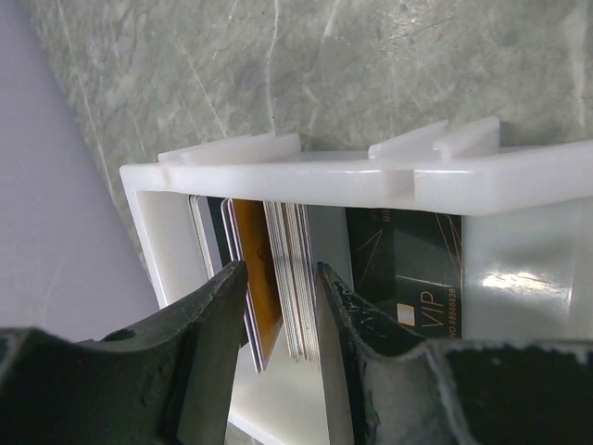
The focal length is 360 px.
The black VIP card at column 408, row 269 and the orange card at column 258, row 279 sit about 67 mm from each other.
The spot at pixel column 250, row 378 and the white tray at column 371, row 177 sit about 130 mm from each other.
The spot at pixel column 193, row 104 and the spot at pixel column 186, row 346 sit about 191 mm from each other.
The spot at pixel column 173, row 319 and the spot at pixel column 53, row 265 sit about 309 mm from each other.
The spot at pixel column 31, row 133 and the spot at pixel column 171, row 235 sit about 280 mm from each other.
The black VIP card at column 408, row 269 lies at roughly 162 mm from the camera.
